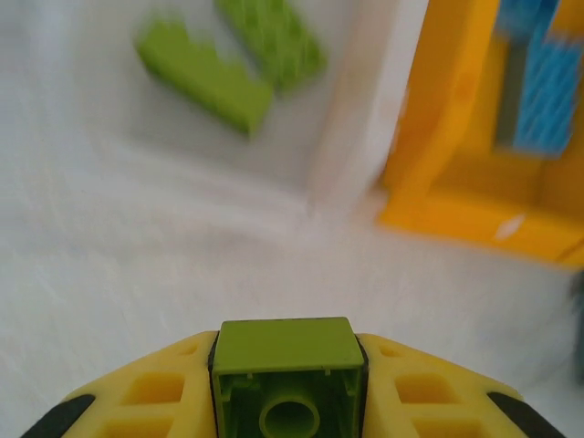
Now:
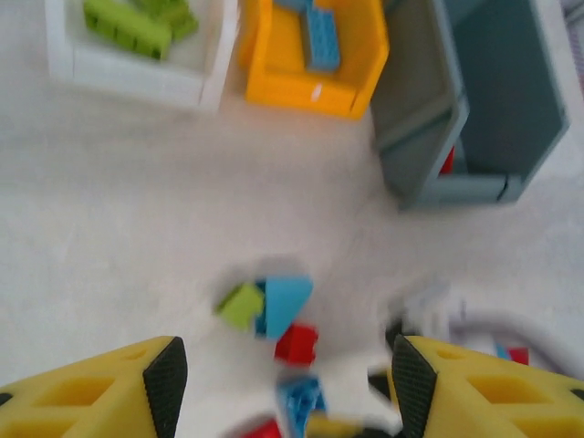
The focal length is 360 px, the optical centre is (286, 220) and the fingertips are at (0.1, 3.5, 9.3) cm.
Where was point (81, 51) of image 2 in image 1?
[112, 146]
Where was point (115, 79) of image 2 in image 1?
[162, 195]
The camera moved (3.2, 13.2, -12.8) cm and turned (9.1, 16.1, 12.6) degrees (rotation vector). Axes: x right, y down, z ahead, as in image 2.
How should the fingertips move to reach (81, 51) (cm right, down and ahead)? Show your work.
In image 1: (112, 146)
Lens distortion: small
Without the rotation = (112, 146) rotated by (-9.1, -16.1, -12.6) degrees = (-42, 255)
Shift in y = 255 - 51 = 204 px
Pixels from centre = 255 - 220 = 35 px
Depth = (focal length · move down - pixels from centre · move ahead) / shift = (360 · 13.2 - 35 · (-12.8)) / 204 = (4752 - (-448)) / 204 = 5200 / 204 = 25.5 cm
Right of the camera ≈ -14.8 cm
Down from the camera ≈ -12.1 cm
Offset = (right, down, depth) - fingertips = (-14.8, -12.1, 25.5) - (0.1, 3.5, 9.3) = (-14.9, -15.6, 16.2) cm
Is that point where the fingertips would close? no
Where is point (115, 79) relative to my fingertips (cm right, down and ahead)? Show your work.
In image 1: (162, 195)
Lens distortion: small
Without the rotation = (162, 195) rotated by (-9.1, -16.1, -12.6) degrees = (36, 298)
Shift in y = 298 - 79 = 219 px
Pixels from centre = 298 - 220 = 78 px
Depth = (focal length · move down - pixels from centre · move ahead) / shift = (360 · 13.2 - 78 · (-12.8)) / 219 = (4752 - (-998.4)) / 219 = 5750.4 / 219 = 26.3 cm
Right of the camera ≈ -12.7 cm
Down from the camera ≈ -10.4 cm
Offset = (right, down, depth) - fingertips = (-12.7, -10.4, 26.3) - (0.1, 3.5, 9.3) = (-12.8, -13.9, 17.0) cm
Is that point where the fingertips would close? no
